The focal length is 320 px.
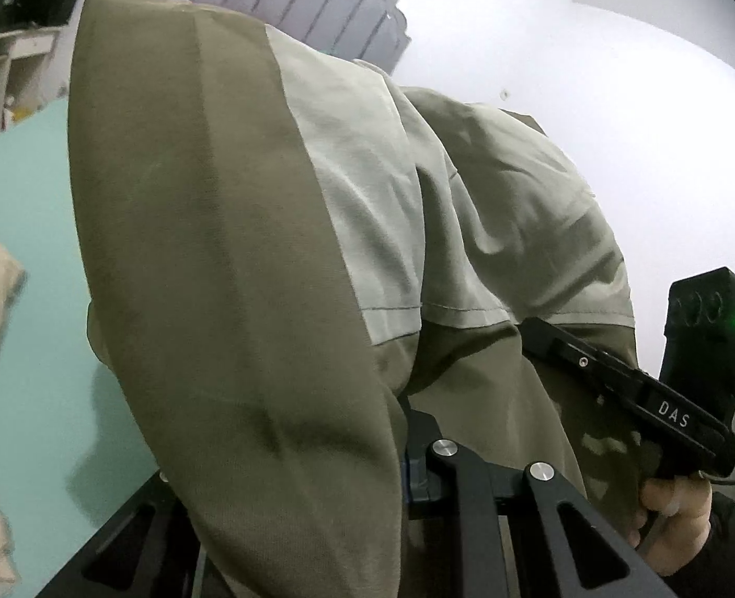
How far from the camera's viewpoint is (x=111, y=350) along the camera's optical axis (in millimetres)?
39

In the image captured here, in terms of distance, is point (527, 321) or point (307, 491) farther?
point (527, 321)

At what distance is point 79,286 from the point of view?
14.1 cm

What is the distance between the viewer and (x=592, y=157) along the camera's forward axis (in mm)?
1662

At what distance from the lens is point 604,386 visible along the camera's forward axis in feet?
0.415

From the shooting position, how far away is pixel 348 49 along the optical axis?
1393mm

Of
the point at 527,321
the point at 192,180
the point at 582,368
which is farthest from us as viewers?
the point at 527,321

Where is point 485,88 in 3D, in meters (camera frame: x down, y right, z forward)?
(-1.540, 0.880, 1.895)

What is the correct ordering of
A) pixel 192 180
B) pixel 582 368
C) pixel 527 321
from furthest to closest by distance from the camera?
pixel 527 321, pixel 582 368, pixel 192 180

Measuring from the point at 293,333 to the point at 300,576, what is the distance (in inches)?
1.88

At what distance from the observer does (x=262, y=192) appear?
5.7 cm

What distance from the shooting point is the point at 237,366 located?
1.98 inches

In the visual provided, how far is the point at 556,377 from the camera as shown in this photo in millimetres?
151

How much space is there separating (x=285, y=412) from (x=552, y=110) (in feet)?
8.789

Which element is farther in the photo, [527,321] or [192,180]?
[527,321]

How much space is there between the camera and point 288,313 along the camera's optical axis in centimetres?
5.7

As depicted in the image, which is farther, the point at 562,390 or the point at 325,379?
the point at 562,390

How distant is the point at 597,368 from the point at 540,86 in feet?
8.927

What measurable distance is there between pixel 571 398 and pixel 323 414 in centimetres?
15.4

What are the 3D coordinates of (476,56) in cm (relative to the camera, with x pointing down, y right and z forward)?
(-167.4, 77.2, 167.6)

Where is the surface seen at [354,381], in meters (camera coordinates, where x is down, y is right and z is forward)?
(0.016, -0.002, 0.062)

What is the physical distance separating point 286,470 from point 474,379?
95 millimetres
